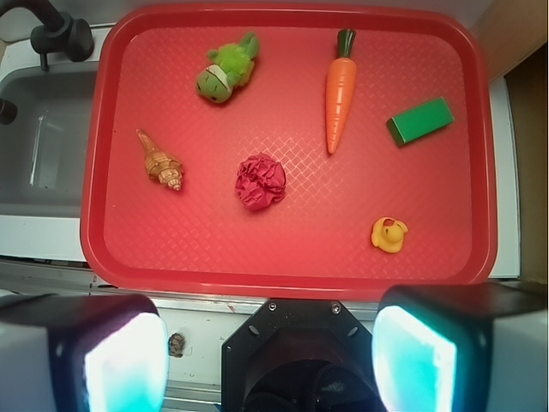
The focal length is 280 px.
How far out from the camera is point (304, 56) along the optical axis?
282 millimetres

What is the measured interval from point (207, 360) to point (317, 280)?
0.431ft

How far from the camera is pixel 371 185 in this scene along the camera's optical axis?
267 mm

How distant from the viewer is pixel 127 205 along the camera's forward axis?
27.6 cm

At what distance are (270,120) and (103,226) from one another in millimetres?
196

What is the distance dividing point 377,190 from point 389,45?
0.155 metres

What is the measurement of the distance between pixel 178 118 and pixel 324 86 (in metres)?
0.149

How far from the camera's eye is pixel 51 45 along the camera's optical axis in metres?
0.279

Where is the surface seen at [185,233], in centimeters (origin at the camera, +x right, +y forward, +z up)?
(-7.2, 27.0, -2.3)

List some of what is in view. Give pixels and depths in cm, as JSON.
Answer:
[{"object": "tray", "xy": [283, 250], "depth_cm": 26.5}, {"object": "yellow duck", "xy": [389, 235], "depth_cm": 25.2}, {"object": "orange carrot", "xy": [340, 90], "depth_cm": 26.5}, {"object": "shell", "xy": [160, 161], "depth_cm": 26.3}, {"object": "green block", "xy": [419, 119], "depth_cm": 26.3}, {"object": "plush turtle", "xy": [226, 70], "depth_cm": 26.3}]

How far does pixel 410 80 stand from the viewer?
0.908 ft

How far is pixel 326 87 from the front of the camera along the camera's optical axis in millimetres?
274

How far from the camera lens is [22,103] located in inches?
12.40

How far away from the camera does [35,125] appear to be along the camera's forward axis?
0.316 m

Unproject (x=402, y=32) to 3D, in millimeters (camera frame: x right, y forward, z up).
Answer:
(149, 282, 187)
